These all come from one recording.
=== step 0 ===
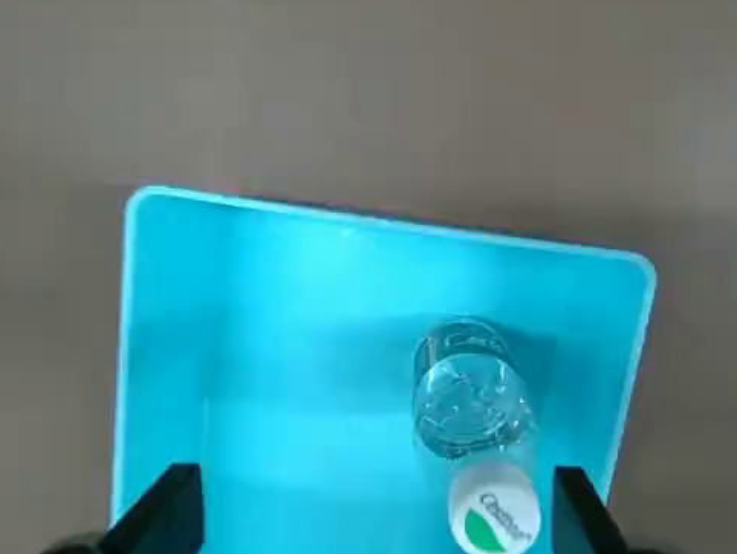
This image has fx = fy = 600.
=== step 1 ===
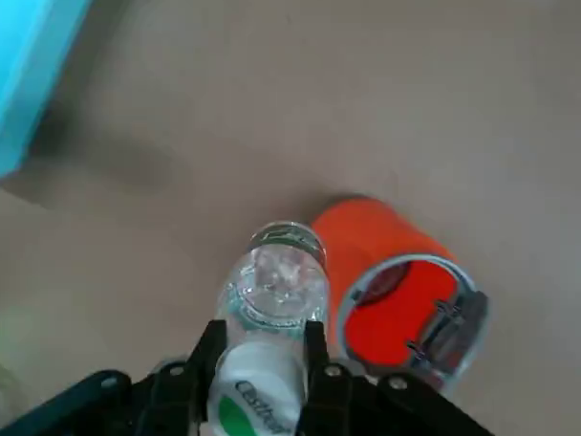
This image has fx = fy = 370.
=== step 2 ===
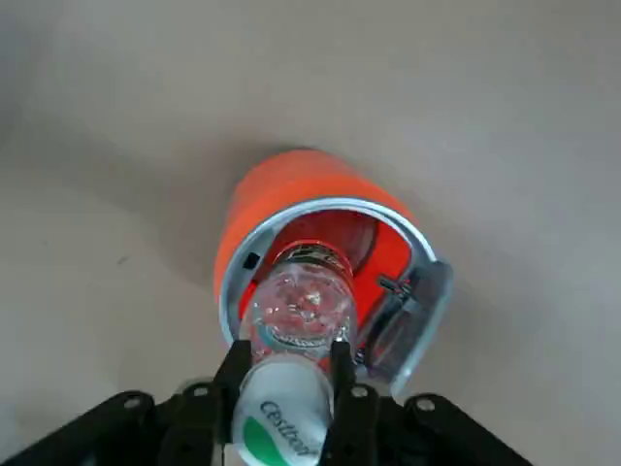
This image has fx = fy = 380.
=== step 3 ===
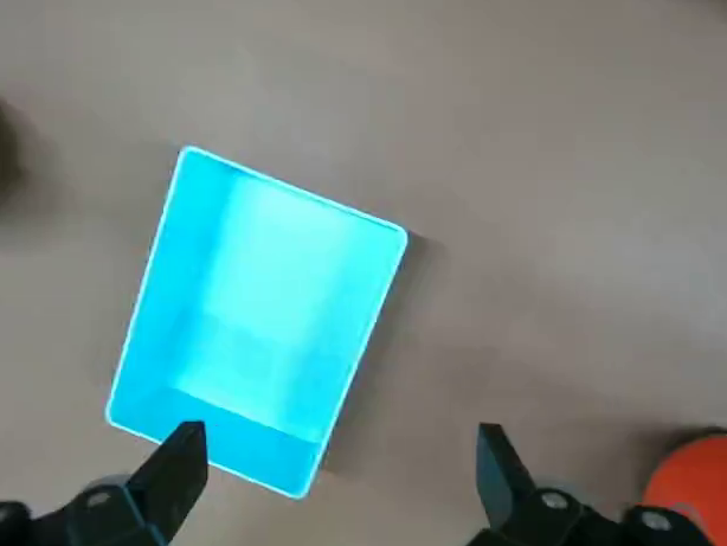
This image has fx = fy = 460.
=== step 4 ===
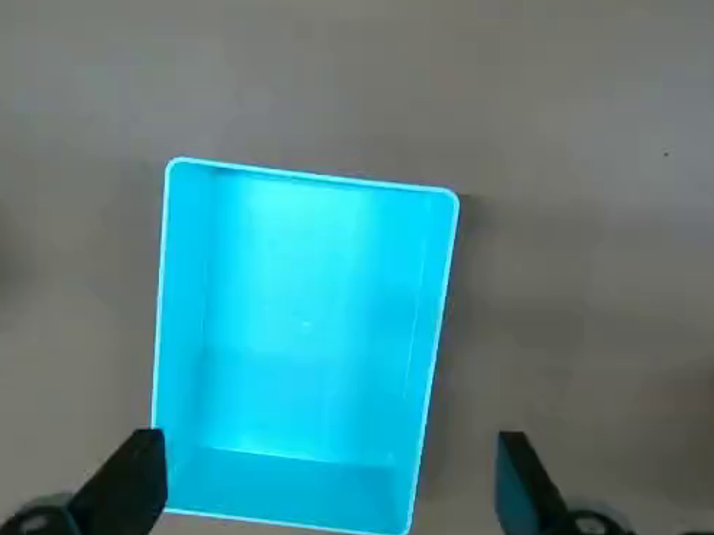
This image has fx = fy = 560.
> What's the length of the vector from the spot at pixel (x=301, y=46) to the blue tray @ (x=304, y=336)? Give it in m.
0.285 m
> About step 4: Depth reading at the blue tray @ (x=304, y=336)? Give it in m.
0.581 m
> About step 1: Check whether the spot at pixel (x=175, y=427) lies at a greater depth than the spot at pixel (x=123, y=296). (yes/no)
No
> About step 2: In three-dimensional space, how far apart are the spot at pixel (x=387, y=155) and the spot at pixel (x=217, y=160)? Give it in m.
0.198 m
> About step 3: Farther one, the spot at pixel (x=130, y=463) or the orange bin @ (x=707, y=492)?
The spot at pixel (x=130, y=463)
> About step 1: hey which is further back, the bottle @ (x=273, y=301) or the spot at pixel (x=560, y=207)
The spot at pixel (x=560, y=207)
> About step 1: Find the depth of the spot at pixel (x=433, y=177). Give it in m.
0.581 m
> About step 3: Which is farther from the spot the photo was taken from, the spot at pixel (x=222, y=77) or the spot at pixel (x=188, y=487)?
The spot at pixel (x=222, y=77)
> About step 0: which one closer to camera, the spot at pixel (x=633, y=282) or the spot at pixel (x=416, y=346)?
The spot at pixel (x=633, y=282)
